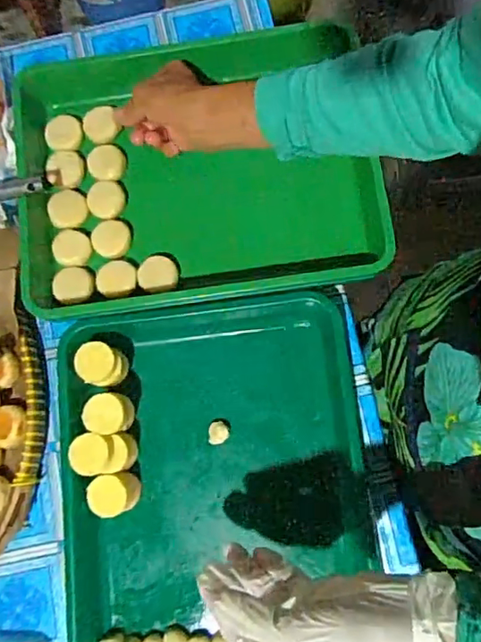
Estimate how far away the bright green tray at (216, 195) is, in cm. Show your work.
Edge pixels: (18, 214), (379, 161)
Physical size ≈ 37.0 cm
Apparent size = √((379 - 18)² + (214 - 161)²) = 365 px
Focal length ≈ 540 px
Distance from the camera = focal length · physical size / apparent size = 540 · 37.0 / 365 = 54.7 cm
